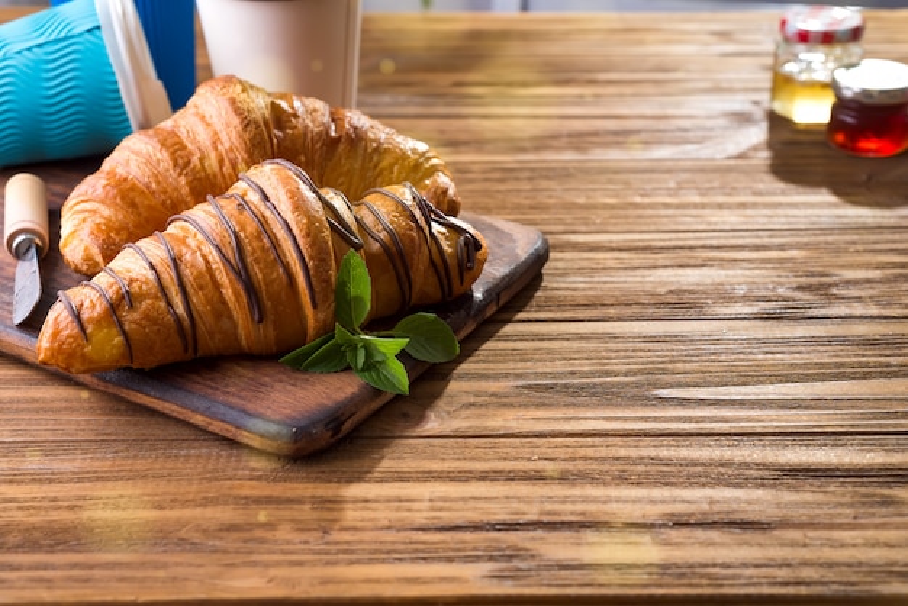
Q: how wide the croissant at [258, 273] is (cm)?
A: 6.3 centimeters
Q: How long do you think the croissant at [258, 273] is (cm)?
A: 15.8 centimeters
Q: Estimate the camera's range to the croissant at [258, 273]. (in cm)
A: 60.5 centimeters
